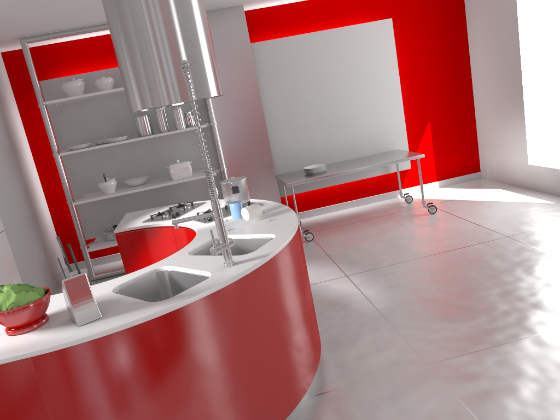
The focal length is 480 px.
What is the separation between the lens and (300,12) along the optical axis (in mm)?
5768

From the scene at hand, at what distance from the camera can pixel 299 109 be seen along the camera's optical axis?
5.69 meters

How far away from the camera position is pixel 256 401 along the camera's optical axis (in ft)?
7.07

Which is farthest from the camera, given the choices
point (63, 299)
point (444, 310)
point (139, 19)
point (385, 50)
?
point (385, 50)

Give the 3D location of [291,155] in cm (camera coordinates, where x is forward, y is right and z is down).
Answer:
(578, 14, -65)

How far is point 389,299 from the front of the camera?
3.55m

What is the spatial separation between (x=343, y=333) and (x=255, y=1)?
3748mm

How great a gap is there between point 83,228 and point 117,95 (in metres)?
1.55

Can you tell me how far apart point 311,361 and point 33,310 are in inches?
55.0

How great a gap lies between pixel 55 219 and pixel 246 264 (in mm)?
4398

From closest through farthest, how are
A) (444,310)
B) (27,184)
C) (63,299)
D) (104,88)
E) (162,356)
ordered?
1. (162,356)
2. (63,299)
3. (444,310)
4. (104,88)
5. (27,184)

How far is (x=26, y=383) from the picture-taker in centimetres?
172

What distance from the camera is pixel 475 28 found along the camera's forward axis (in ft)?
19.6

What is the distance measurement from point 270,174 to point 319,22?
6.31 ft

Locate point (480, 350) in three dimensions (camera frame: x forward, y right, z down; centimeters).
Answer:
(272, 112, 79)

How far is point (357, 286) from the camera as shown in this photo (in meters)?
3.88

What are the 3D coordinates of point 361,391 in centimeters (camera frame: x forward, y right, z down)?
(256, 43, 96)

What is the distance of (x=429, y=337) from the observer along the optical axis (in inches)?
116

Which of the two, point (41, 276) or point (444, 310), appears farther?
point (41, 276)

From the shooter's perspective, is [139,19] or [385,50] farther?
[385,50]

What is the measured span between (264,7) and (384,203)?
2.81m

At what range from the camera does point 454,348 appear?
2785mm
